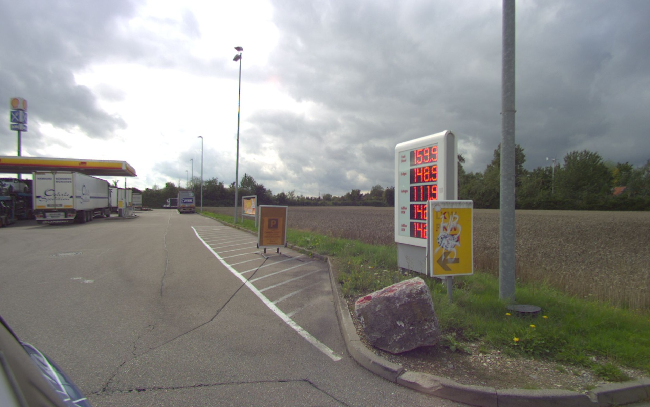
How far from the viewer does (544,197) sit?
57.3 meters

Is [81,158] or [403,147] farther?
[81,158]

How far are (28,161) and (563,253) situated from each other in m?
40.3

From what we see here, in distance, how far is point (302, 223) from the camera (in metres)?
19.3

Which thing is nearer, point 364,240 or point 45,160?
point 364,240

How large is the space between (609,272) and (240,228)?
18.7 meters

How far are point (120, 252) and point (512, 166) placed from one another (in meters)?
11.1

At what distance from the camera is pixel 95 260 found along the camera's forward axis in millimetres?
9020

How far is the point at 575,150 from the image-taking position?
184 ft

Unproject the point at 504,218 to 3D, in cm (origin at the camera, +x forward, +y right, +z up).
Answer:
(462, 252, -21)

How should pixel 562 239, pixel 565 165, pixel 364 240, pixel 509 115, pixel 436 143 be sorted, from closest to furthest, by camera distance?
pixel 509 115 → pixel 436 143 → pixel 562 239 → pixel 364 240 → pixel 565 165

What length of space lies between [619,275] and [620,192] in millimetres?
60224

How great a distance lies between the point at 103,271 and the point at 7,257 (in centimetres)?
475

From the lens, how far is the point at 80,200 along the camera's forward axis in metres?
27.0

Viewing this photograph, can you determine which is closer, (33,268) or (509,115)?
(509,115)

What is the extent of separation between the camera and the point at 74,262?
8.80 m

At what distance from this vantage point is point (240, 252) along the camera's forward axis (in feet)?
35.5

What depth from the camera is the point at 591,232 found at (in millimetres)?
10707

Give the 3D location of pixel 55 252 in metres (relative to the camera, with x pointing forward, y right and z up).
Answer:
(10.66, -8.35, -1.55)

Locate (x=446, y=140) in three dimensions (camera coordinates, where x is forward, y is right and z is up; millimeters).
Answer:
(5612, 2100, 997)

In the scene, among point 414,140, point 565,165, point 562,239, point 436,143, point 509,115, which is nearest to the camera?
point 509,115

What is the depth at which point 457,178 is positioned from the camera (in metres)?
5.70

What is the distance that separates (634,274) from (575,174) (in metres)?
61.2
